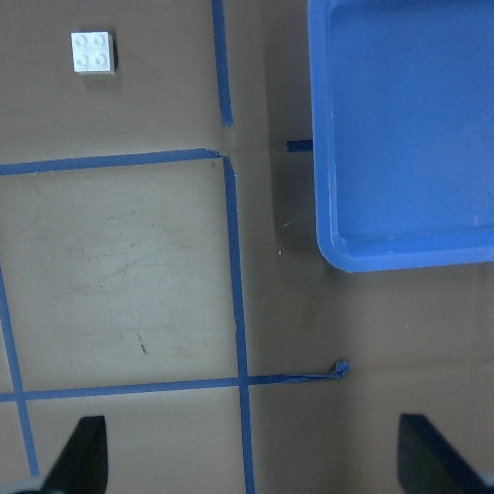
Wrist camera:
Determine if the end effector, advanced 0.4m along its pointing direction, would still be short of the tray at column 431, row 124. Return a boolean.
False
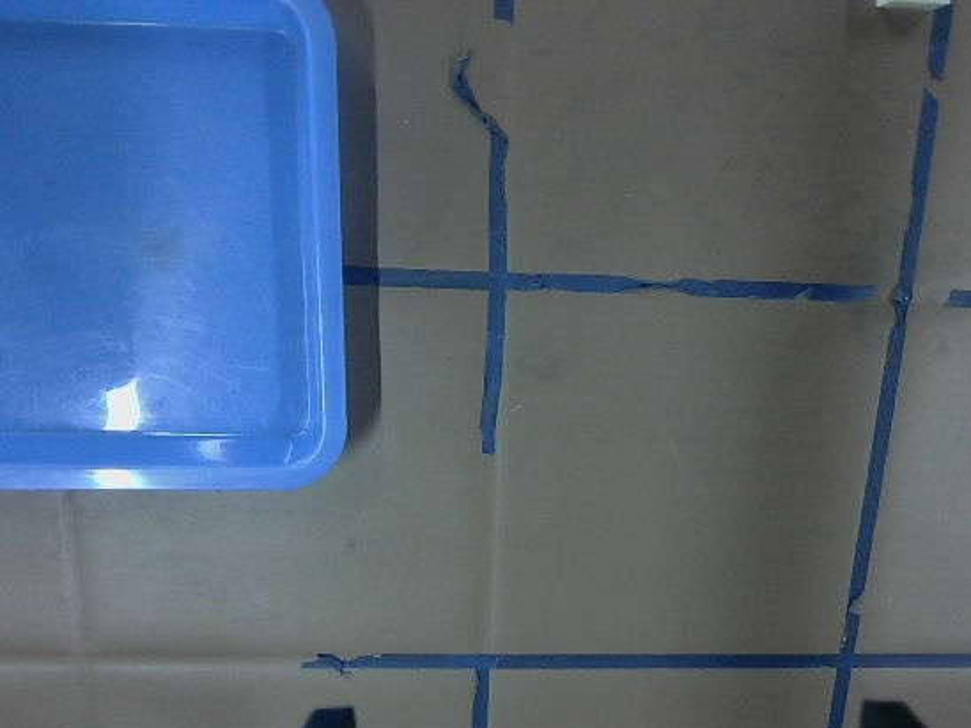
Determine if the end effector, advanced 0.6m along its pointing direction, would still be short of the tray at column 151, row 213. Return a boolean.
False
